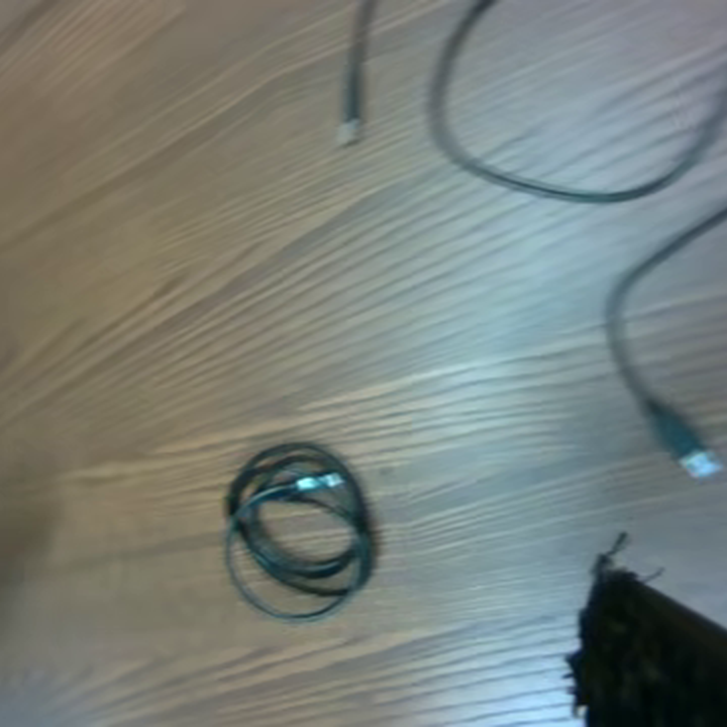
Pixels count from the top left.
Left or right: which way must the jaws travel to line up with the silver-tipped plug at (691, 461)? right
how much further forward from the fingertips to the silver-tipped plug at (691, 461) 0.229 m
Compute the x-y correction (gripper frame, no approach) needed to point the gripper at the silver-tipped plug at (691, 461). 0.223 m to the right / 0.126 m down
